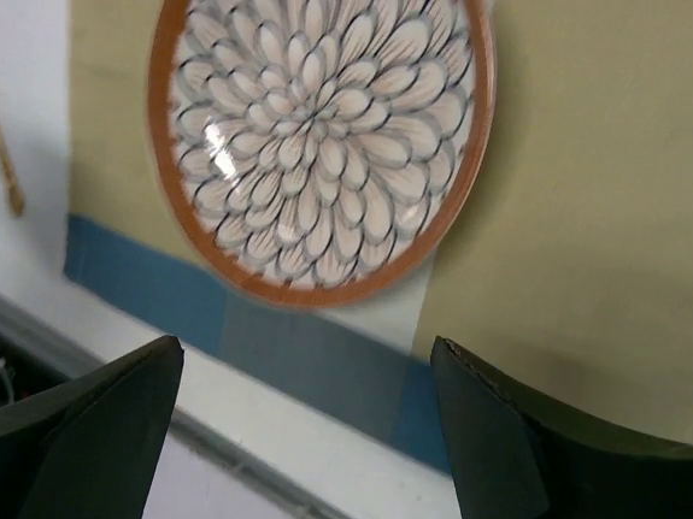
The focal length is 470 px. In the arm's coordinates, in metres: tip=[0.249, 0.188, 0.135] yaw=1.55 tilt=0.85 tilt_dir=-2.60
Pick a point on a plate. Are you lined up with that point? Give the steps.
Plate: at (318, 127)
Spot straight below the gripper: (430, 289)
Gap right in the image ≈ -0.065 m
Gap up in the image ≈ 0.085 m
Image right, in the arm's axes = (cos(yaw), sin(yaw)) = (cos(1.55), sin(1.55)) = (0.021, 1.000)
Image up, in the arm's axes = (-sin(yaw), cos(yaw)) = (-1.000, 0.021)
Move = gap right · image right + gap up · image up = -0.065 · (0.021, 1.000) + 0.085 · (-1.000, 0.021) = (-0.086, -0.063) m
New position = tip + move = (0.249, 0.188) + (-0.086, -0.063) = (0.163, 0.125) m
Distance to move = √((-0.086)² + (-0.063)²) = 0.107 m
Lined up (within 0.02 m)? 0.107 ≥ 0.02, so no
